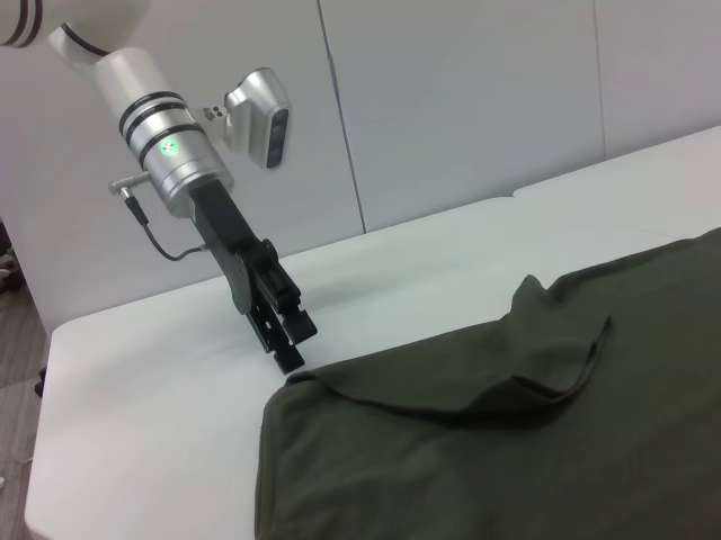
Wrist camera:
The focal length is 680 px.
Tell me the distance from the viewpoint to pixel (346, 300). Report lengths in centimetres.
67.4cm

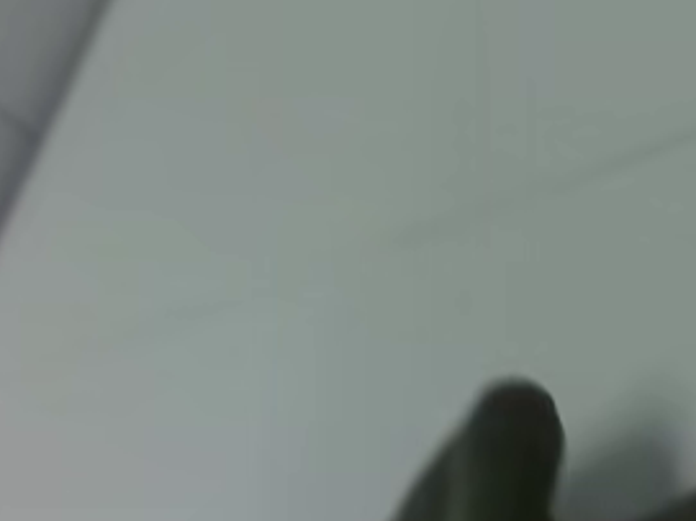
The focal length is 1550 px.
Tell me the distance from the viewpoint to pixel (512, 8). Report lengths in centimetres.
57.2cm

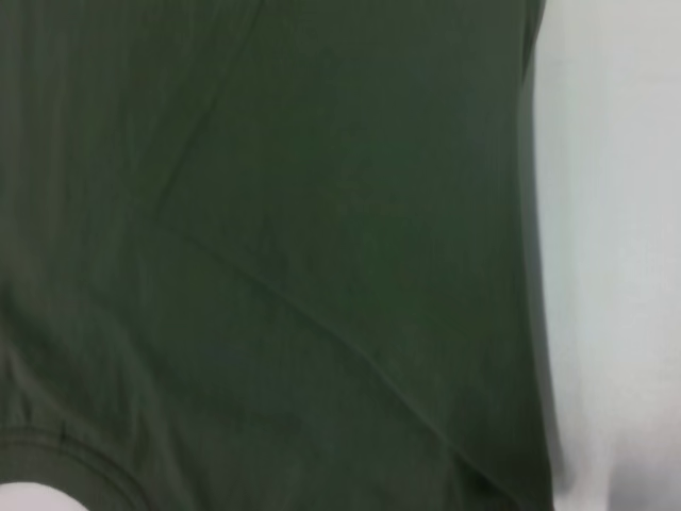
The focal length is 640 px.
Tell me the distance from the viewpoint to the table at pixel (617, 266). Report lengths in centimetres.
20.4cm

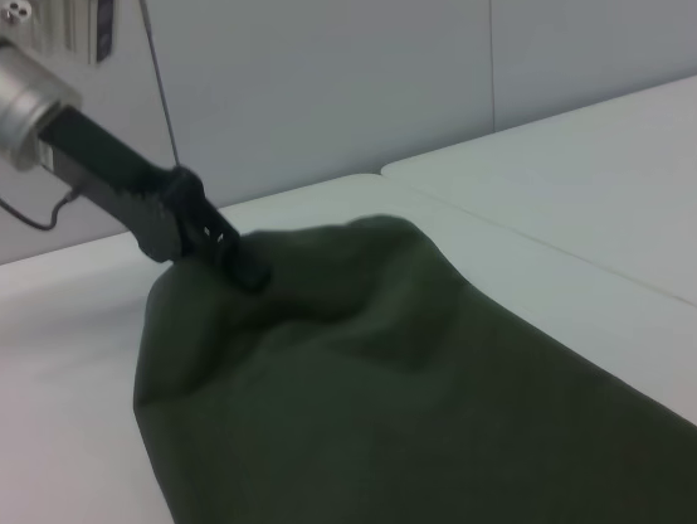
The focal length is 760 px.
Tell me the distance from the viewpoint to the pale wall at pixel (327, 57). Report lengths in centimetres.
78.5cm

